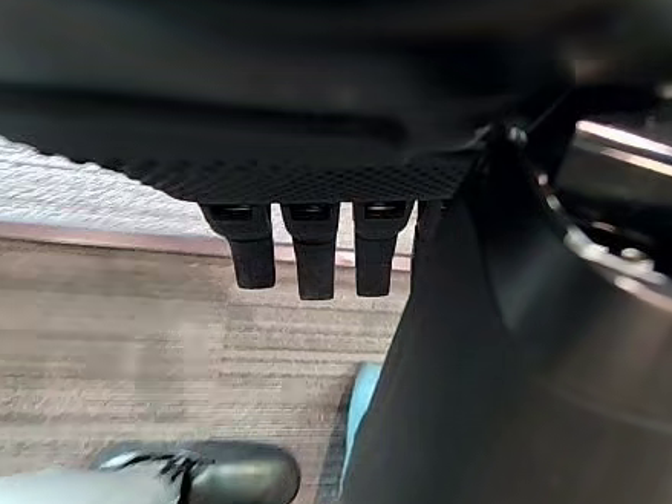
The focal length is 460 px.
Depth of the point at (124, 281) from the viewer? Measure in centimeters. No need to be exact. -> 55 cm.
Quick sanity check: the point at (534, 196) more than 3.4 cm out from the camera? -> yes
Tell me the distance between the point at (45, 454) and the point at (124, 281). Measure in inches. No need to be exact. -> Roughly 8 in in a straight line.
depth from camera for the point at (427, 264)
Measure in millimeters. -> Estimated at 75 mm.
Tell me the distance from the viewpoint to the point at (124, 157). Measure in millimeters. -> It's 68 mm away.
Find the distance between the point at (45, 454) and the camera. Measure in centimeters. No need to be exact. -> Depth: 53 cm.
